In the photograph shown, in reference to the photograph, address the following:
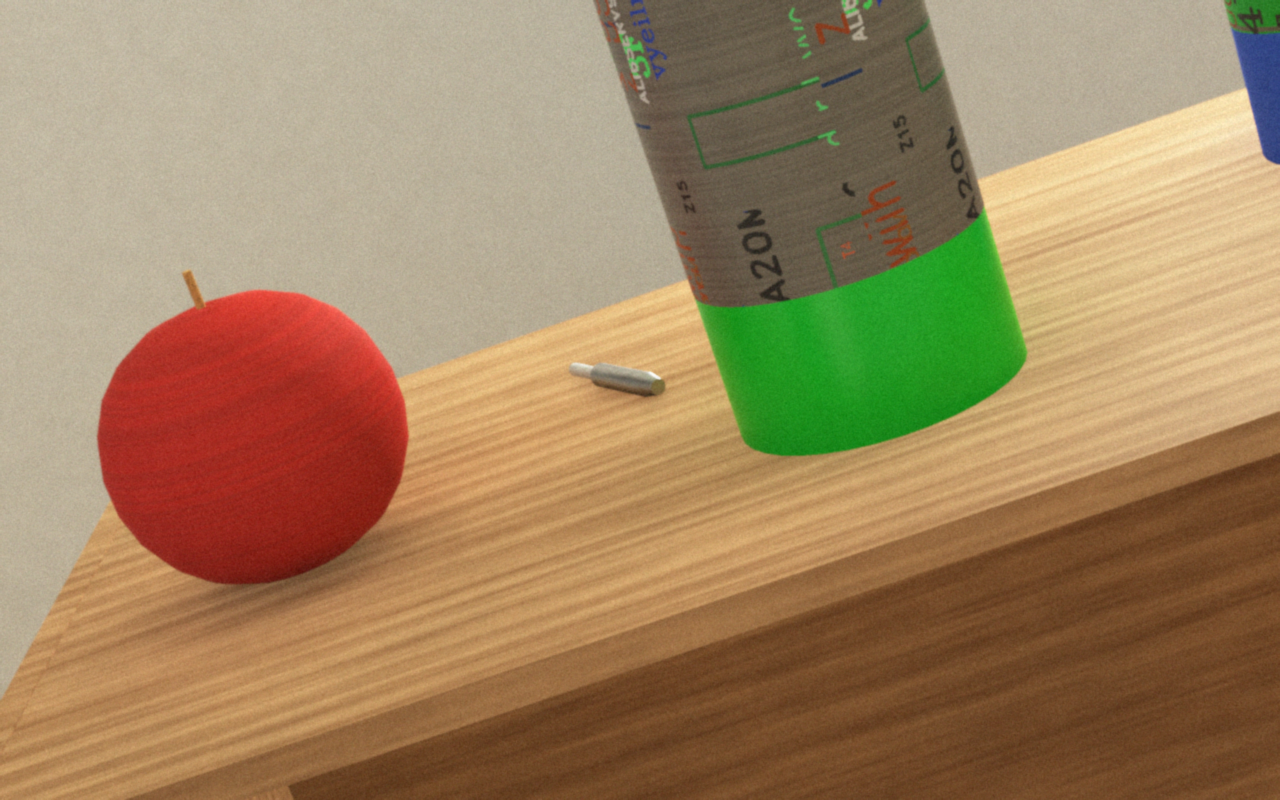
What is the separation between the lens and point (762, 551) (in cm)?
47.6

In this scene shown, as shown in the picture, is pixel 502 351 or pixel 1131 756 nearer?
pixel 502 351

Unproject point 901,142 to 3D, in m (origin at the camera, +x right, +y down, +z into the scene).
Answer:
(0.061, -0.060, 0.499)

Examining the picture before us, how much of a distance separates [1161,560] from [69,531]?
3.788 metres

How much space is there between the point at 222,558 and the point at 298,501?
2.6 centimetres

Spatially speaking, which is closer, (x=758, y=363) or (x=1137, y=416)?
(x=1137, y=416)

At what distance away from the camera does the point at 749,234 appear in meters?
0.505

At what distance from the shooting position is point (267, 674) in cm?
50.6

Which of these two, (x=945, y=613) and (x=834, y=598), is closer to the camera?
(x=834, y=598)

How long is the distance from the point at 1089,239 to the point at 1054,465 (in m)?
0.164

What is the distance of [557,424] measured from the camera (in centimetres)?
61.7

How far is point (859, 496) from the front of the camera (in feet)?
1.599

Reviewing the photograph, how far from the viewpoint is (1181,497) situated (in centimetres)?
75.1

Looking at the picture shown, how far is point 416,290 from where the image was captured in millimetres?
4880

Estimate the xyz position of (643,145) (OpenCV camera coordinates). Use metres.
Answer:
(0.001, -0.062, 0.524)

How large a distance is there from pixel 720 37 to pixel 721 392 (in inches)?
5.25

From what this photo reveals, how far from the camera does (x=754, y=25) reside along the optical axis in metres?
0.485
